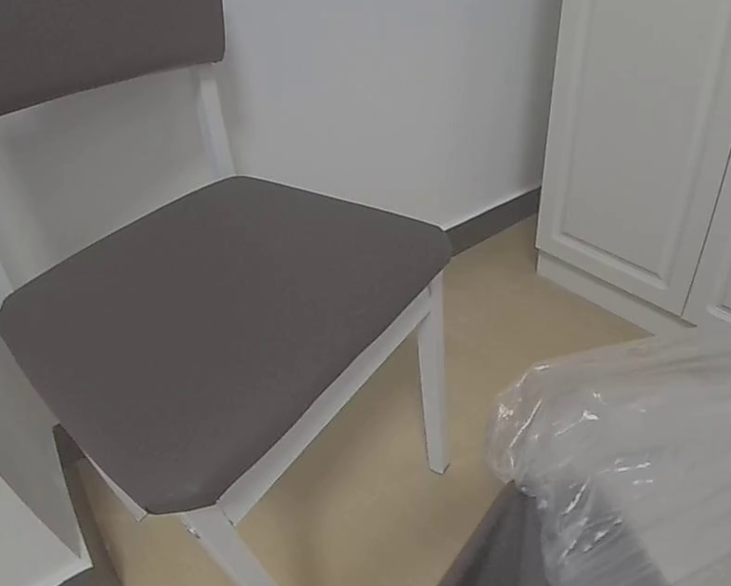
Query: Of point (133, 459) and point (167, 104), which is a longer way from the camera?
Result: Point (167, 104) is the more distant one.
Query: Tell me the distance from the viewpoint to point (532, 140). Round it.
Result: 1.27 m from the camera.
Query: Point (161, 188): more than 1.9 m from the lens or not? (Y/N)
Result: N
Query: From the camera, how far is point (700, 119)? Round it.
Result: Looks like 0.64 m.
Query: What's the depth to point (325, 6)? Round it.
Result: Close to 0.77 m.
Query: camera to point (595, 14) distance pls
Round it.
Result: Maybe 0.73 m.
